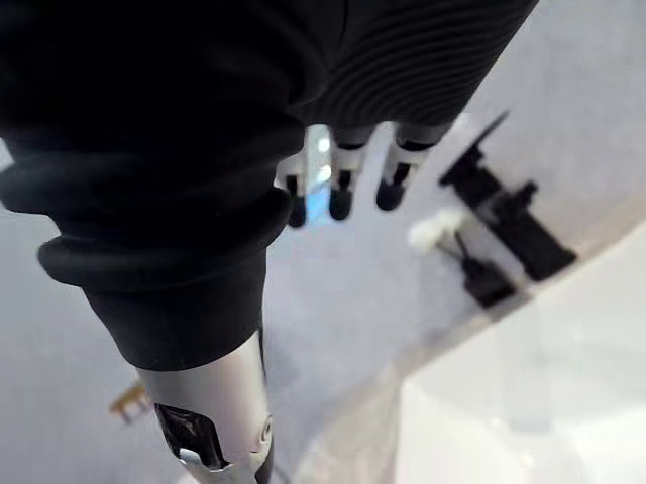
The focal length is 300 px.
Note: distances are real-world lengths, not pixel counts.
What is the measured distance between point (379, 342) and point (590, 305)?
26.0 centimetres

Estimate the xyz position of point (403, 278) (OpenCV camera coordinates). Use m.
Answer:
(0.128, 0.038, 0.443)

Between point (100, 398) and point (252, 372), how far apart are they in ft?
2.855

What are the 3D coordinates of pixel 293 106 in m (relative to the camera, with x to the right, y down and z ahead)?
(-0.005, -0.030, 0.062)

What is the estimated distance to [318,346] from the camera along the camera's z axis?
0.501 meters

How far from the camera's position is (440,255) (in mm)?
421

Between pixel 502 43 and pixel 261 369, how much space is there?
0.347 ft

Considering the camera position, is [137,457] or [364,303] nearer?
[364,303]

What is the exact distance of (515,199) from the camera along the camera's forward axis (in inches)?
14.61

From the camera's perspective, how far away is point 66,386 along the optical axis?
0.769 m

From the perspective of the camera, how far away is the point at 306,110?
0.075 m

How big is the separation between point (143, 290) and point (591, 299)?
362 millimetres

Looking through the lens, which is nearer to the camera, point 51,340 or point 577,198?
point 577,198

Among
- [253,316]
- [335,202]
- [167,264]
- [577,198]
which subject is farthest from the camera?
[577,198]

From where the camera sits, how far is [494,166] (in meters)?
0.389

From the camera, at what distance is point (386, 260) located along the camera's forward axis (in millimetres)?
449

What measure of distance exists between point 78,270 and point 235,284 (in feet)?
0.103

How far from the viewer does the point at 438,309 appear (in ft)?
1.411

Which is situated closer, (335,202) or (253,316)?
(253,316)

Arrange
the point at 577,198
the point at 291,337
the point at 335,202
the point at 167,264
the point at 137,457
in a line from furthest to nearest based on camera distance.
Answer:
the point at 137,457 → the point at 291,337 → the point at 577,198 → the point at 335,202 → the point at 167,264

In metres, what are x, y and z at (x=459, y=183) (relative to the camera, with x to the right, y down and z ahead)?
(0.190, -0.093, 0.400)

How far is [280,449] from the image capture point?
550mm

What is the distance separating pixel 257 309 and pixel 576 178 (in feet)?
1.445
